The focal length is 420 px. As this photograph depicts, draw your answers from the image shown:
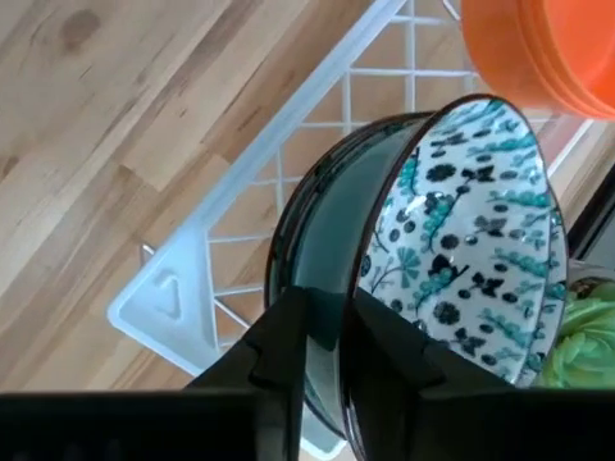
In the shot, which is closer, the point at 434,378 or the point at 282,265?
the point at 434,378

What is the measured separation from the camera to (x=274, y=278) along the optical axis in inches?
4.90

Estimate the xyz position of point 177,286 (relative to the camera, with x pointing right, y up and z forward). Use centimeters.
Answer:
(-5.8, -2.5, 18.3)

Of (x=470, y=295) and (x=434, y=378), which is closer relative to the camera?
(x=434, y=378)

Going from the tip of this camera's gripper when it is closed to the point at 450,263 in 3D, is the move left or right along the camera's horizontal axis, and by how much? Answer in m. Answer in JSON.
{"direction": "right", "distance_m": 0.052}

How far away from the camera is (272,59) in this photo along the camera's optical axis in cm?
33.1

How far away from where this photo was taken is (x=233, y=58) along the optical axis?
1.049ft

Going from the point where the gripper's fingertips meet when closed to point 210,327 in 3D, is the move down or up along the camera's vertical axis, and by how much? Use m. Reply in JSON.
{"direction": "down", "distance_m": 0.027}

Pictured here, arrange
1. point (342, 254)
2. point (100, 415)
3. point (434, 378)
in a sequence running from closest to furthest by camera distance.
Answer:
point (100, 415) < point (434, 378) < point (342, 254)

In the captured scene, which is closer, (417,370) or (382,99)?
(417,370)

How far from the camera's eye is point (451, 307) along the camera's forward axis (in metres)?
0.170

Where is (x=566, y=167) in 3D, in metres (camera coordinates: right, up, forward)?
(0.277, 0.068, 0.457)

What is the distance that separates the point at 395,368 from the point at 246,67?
0.304m

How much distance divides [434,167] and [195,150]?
22.3 cm

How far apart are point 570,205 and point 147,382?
1.520ft

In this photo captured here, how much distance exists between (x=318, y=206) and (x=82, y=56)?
0.259 m

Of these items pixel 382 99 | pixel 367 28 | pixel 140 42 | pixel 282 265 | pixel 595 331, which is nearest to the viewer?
pixel 282 265

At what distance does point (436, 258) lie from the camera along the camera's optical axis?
6.54 inches

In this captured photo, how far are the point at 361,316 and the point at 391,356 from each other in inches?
0.68

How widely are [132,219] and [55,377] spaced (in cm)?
13.3

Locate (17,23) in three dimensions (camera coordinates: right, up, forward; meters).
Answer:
(-0.194, 0.138, 0.265)

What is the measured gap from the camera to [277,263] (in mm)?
125

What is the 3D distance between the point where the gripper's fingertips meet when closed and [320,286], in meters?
0.009

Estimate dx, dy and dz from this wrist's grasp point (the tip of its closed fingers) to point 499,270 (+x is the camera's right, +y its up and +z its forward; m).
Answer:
(0.070, 0.003, 0.056)

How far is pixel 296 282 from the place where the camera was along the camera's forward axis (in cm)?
11.3

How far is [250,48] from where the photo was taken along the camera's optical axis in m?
0.323

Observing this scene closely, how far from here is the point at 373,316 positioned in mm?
86
